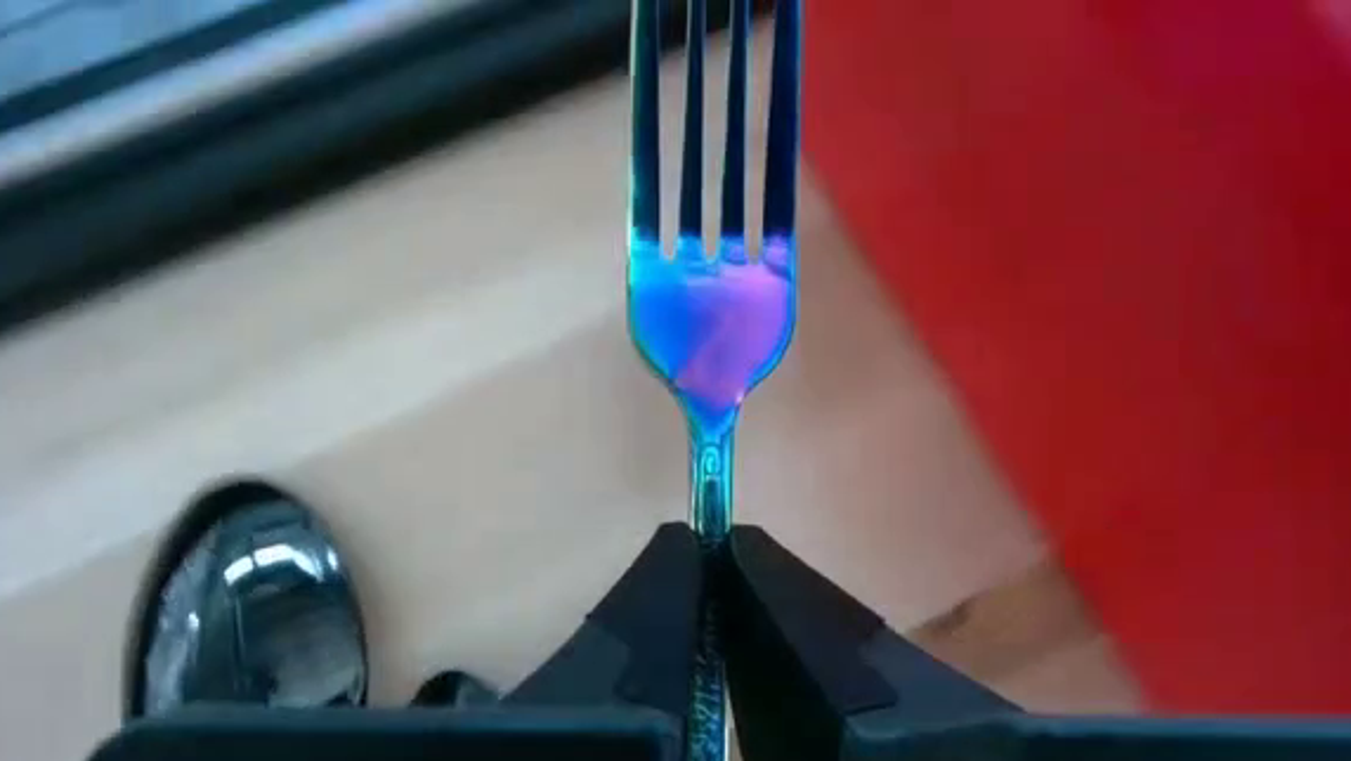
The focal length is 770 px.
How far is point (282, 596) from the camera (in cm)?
14.2
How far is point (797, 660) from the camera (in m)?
0.066
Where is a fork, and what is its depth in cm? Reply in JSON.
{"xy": [712, 282], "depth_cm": 9.7}
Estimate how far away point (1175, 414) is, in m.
0.109
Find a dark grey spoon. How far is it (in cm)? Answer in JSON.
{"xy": [249, 636], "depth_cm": 13.9}
